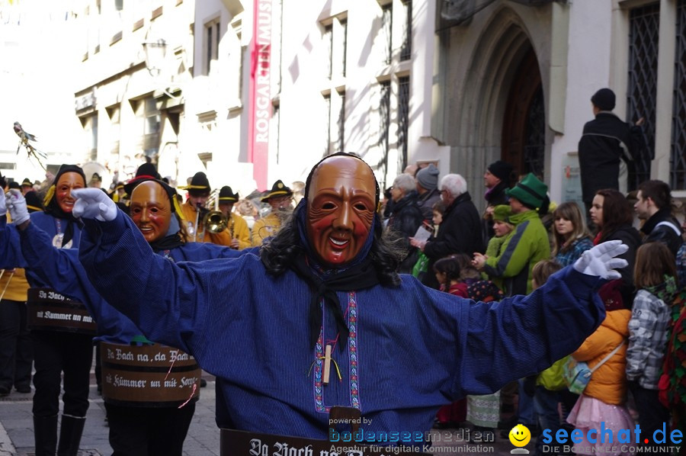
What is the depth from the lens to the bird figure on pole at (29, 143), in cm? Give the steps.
Edge pixels: (14, 122), (44, 170)
True size parallel to the image plane ~ 31.5 cm
Size in the image = sqrt((44 - 14)**2 + (170 - 122)**2) = 57 px
Focal length ~ 1070 px
Distance = focal length * true size / size in the image = 1070 * 31.5 / 57 = 591.3 cm
